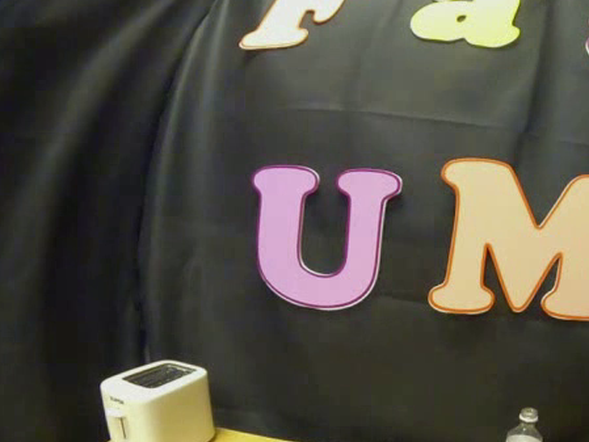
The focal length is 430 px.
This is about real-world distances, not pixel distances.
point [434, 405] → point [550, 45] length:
83.9 centimeters
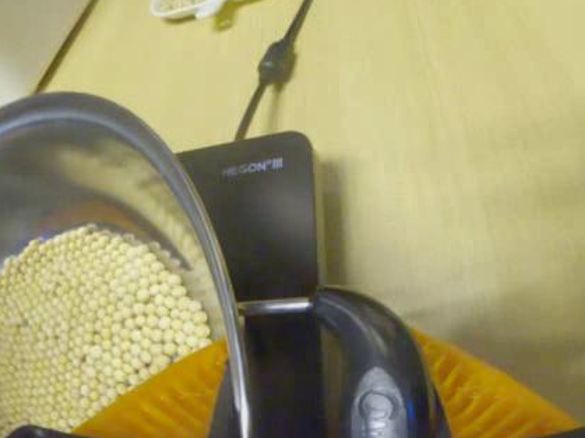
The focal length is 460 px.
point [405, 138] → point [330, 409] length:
17.5 centimeters
